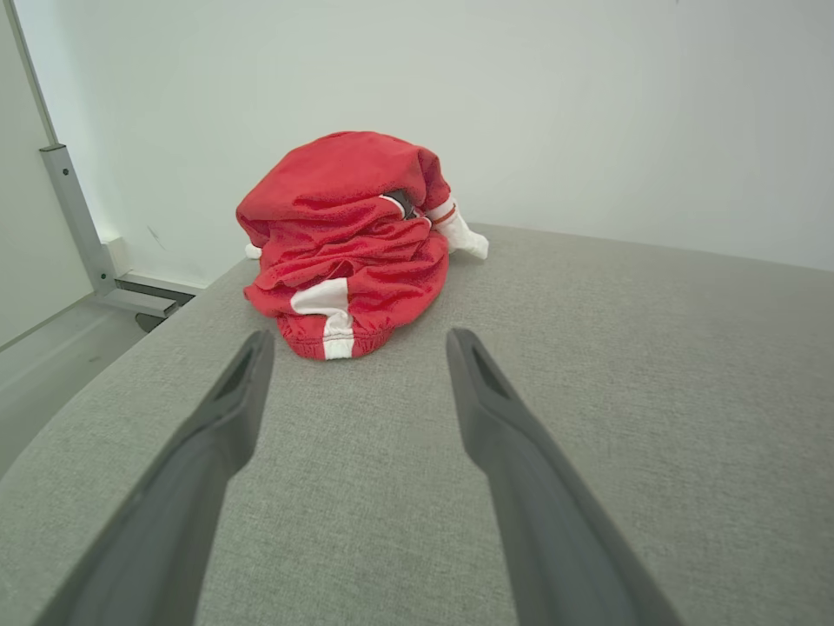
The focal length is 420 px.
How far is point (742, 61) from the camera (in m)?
0.473
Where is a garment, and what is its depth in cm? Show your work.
Pixel: (354, 234)
Opposite edges: (282, 159), (418, 316)
Size in the image = sqrt((418 - 282)^2 + (316 - 159)^2) = 208 px
Actual size ≈ 15.8 cm
Depth = focal length * actual size / size in the image = 420 * 15.8 / 208 = 31.9 cm
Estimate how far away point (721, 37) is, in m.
0.469
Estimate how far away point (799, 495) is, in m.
0.197
